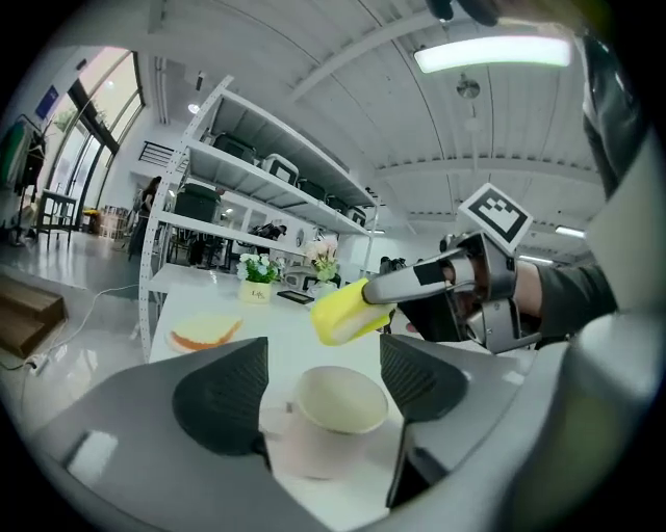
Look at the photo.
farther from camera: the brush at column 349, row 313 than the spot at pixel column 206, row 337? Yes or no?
no
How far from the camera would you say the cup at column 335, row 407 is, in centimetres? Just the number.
9.4
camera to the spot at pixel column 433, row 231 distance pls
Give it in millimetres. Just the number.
4534
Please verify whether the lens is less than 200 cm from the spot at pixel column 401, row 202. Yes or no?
no
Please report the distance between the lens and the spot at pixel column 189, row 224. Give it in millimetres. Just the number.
639
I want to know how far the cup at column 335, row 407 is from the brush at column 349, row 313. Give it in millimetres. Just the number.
84
